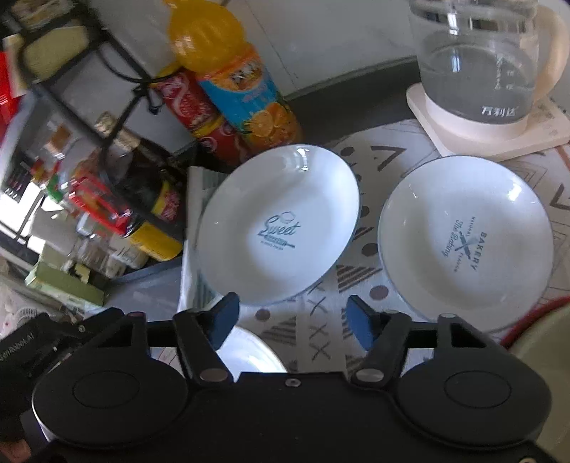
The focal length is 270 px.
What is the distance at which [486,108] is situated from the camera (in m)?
0.18

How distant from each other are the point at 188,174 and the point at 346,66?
0.910 ft

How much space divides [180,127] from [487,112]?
0.42 metres

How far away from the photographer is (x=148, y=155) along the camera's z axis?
318 mm

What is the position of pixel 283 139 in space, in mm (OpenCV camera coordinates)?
(-13, -129, 340)

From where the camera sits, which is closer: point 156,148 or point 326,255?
point 326,255

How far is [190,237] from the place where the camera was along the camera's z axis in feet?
1.01

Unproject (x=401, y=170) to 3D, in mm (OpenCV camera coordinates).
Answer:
(122, -74, 276)

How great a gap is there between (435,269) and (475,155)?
133mm

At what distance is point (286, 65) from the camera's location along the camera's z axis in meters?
0.33

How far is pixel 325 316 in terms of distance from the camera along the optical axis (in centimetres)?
24.1

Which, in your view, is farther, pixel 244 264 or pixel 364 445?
pixel 244 264

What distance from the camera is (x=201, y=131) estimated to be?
33.3 centimetres

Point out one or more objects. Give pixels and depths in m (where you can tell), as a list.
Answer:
- red cola bottle (193,107): 0.305 m
- glass kettle (478,61)
- orange juice bottle (241,96): 0.273 m
- gold-rimmed white plate (245,350): 0.238 m
- patterned cloth (356,277): 0.247 m

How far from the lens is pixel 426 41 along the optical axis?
180 millimetres

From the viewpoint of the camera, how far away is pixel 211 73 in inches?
9.72

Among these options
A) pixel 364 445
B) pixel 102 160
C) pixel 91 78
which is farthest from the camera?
pixel 91 78

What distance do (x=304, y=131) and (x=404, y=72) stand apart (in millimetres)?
180
